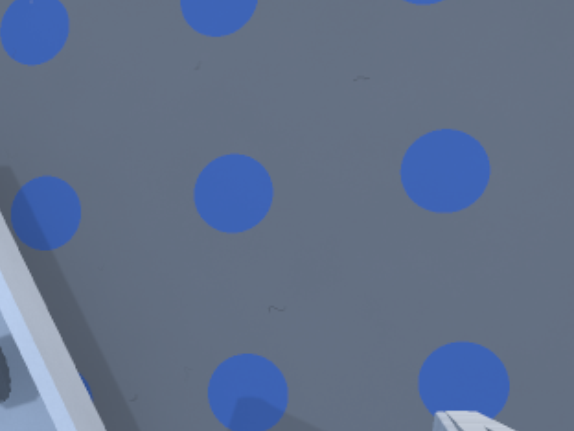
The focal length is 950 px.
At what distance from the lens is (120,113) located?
10.17 inches

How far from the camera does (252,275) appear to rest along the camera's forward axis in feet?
0.820

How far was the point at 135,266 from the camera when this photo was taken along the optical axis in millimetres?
253

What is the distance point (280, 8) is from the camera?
25.7cm

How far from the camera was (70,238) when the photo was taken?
256 mm
